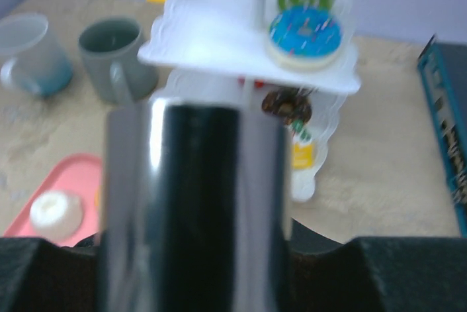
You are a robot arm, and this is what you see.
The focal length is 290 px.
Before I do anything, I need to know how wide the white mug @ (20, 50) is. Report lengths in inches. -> 3.4
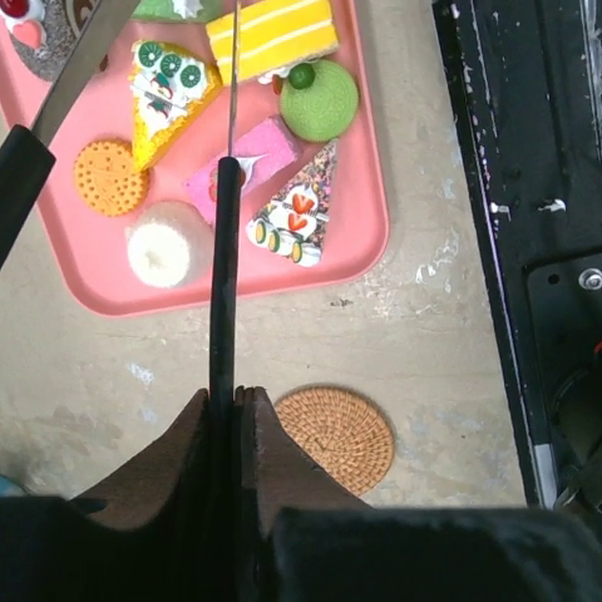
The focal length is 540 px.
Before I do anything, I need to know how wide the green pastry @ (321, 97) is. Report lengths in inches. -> 1.7
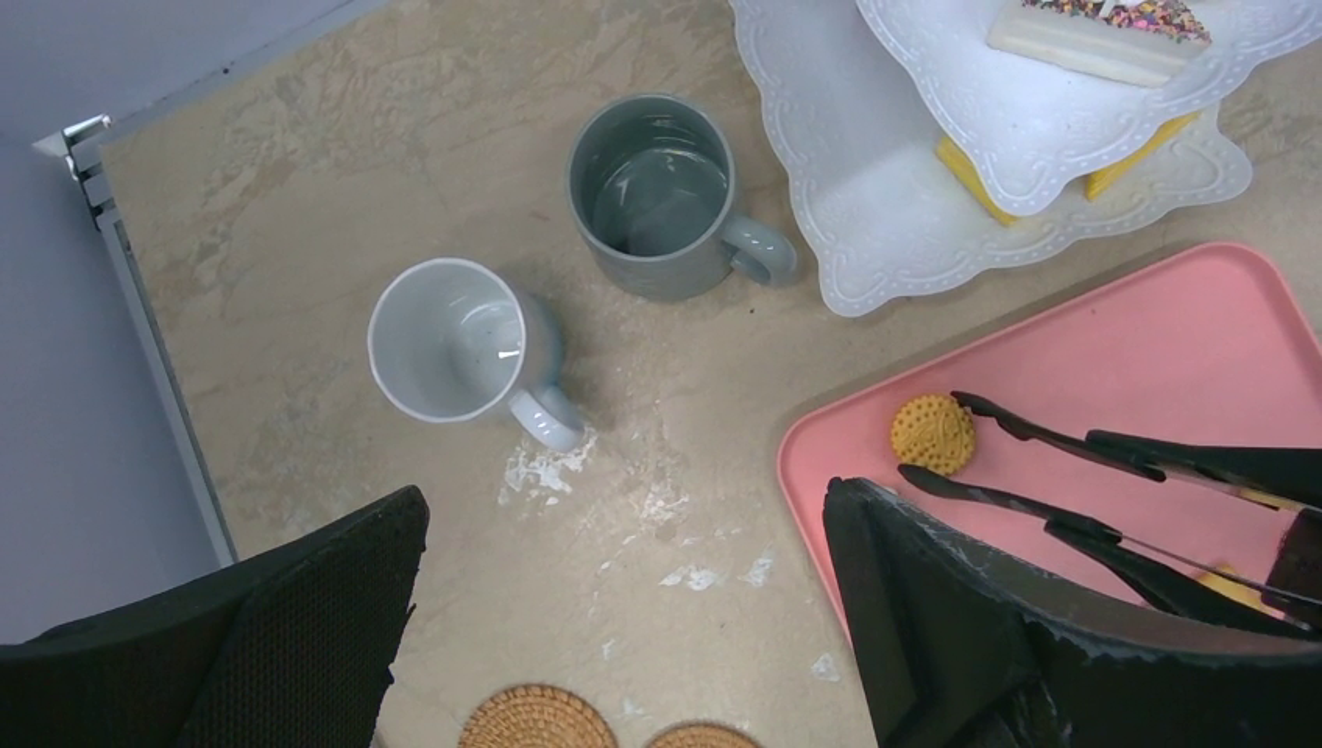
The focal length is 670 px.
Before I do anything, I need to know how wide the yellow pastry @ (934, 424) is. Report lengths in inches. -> 1.8
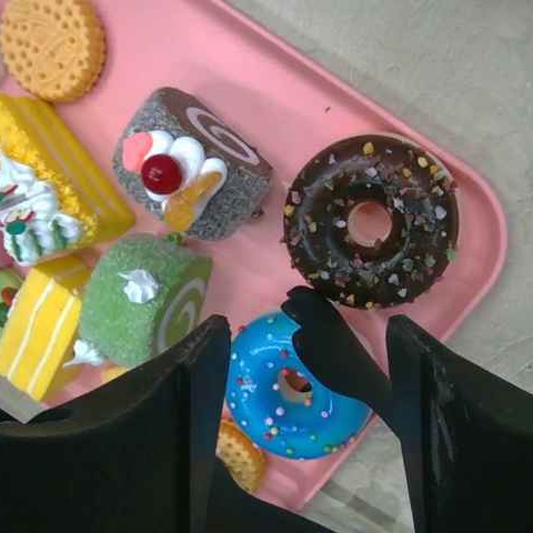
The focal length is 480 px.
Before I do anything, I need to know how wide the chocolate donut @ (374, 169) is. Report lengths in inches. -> 2.5
